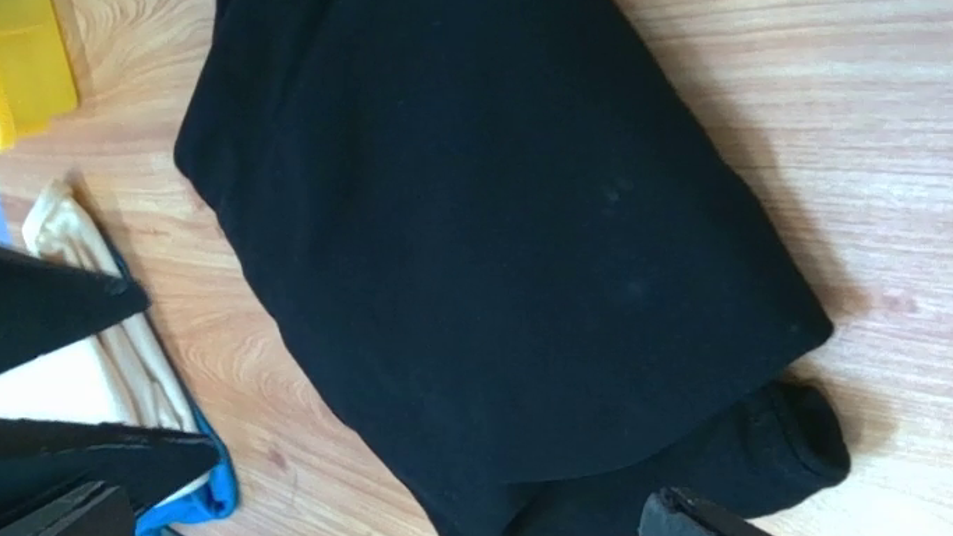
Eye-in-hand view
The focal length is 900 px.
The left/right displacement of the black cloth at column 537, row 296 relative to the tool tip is 0.052 meters right.
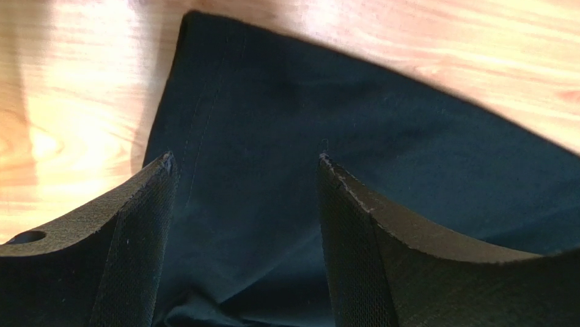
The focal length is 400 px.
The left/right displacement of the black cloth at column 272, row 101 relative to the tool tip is 0.011 meters right.
